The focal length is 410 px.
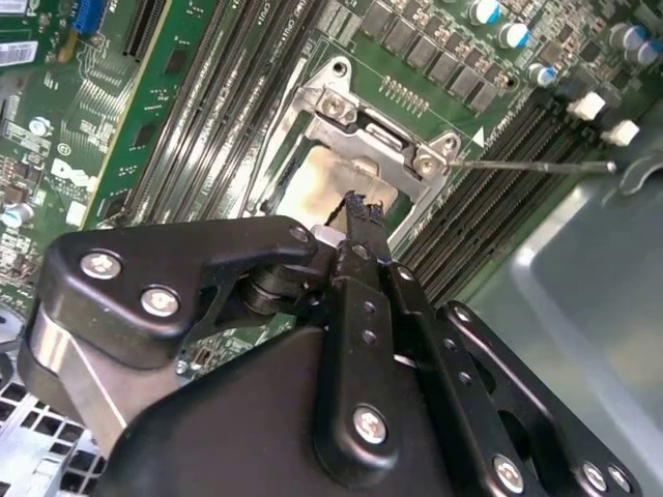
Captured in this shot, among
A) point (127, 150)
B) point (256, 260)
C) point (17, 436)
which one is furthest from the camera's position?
point (17, 436)

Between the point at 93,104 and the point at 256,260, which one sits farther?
the point at 93,104

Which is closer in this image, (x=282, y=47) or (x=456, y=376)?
(x=456, y=376)

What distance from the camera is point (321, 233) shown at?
13.2 centimetres

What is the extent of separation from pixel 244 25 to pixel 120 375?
133 mm

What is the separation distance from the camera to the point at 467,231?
0.640 feet

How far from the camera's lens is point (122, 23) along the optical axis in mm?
150

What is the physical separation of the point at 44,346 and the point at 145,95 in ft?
0.316

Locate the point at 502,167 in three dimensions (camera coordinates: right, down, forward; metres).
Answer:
(0.075, -0.034, 0.177)

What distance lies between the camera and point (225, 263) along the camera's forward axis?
3.47 inches

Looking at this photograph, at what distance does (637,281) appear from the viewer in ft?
0.480

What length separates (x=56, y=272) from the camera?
2.51 inches

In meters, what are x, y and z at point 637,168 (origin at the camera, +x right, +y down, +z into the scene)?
(0.123, -0.031, 0.163)

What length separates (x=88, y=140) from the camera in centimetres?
17.0

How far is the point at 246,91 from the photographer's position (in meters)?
0.161

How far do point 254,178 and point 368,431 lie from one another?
13.7 centimetres

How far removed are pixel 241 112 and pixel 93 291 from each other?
0.119m
